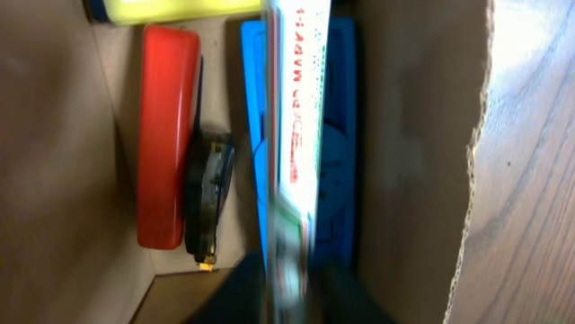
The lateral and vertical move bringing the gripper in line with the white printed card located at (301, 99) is 0 inches right and 2 inches up.
